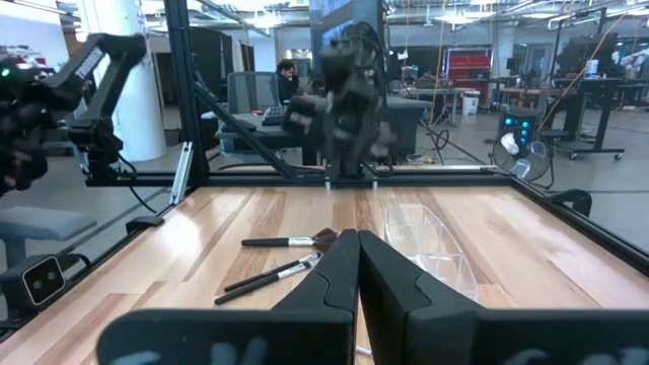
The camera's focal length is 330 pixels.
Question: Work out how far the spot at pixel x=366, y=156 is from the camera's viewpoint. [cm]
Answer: around 55.0 centimetres

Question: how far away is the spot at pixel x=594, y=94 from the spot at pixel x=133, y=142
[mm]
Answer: around 5391 millimetres

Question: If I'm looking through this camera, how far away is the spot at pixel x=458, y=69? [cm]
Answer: around 426.7 centimetres

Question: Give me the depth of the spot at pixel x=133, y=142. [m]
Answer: around 3.993 metres

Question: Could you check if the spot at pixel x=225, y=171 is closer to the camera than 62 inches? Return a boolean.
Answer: true

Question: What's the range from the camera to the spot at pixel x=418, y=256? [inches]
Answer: around 18.2 inches

